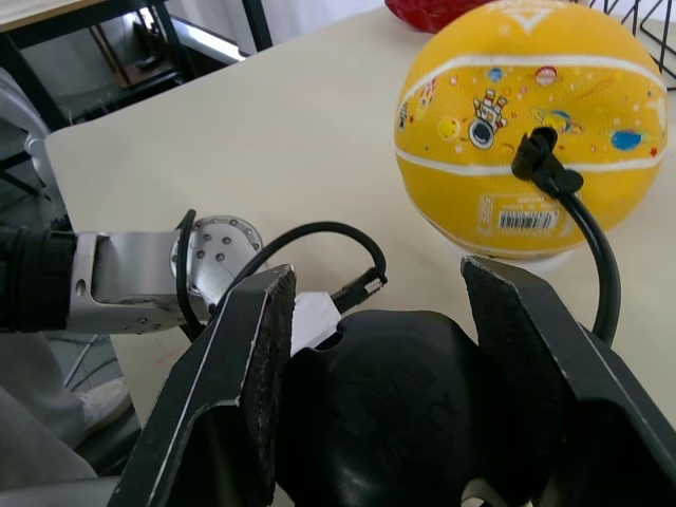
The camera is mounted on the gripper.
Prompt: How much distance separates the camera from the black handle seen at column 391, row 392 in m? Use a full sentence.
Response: The z-distance from the camera to the black handle seen at column 391, row 392 is 0.070 m.

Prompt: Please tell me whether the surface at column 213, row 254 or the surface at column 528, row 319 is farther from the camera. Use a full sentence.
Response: In this photo, of the surface at column 213, row 254 and the surface at column 528, row 319, the more distant one is the surface at column 213, row 254.

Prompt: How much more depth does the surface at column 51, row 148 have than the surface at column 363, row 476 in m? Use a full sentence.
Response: The depth of the surface at column 51, row 148 exceeds that of the surface at column 363, row 476 by 0.579 m.

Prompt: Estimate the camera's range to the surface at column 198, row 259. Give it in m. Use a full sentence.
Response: The distance from the camera to the surface at column 198, row 259 is 0.252 m.

